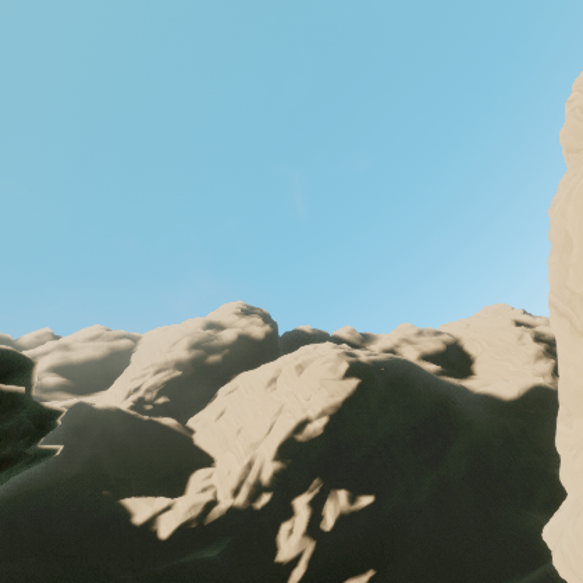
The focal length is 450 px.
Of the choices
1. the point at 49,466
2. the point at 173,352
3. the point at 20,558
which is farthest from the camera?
the point at 173,352

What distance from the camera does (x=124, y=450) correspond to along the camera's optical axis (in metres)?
59.0

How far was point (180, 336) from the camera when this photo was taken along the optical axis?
259ft

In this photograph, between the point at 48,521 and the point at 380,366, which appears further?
the point at 380,366

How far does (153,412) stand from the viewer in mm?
65168

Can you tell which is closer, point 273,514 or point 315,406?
point 273,514

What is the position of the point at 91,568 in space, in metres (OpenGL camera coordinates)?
(-17.39, -24.23, -44.01)

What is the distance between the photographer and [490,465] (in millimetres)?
57675

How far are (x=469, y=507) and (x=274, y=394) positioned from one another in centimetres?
2655

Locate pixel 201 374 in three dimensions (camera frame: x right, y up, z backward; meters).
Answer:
(-13.65, -12.65, -72.66)

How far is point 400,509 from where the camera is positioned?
48513 mm

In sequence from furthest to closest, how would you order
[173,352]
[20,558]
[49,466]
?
[173,352] > [49,466] > [20,558]

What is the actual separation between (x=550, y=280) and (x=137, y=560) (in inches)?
1717

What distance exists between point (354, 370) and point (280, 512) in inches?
733

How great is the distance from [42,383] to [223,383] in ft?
97.7

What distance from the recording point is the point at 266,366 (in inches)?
2598

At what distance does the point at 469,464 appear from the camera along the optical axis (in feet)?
190

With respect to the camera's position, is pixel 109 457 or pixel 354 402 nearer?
pixel 354 402

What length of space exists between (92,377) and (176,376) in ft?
68.5

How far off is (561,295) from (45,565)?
157 ft

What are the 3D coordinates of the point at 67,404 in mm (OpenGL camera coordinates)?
(-27427, -13640, -60030)

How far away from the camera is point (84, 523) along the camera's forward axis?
4856 cm

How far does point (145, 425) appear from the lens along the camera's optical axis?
202ft
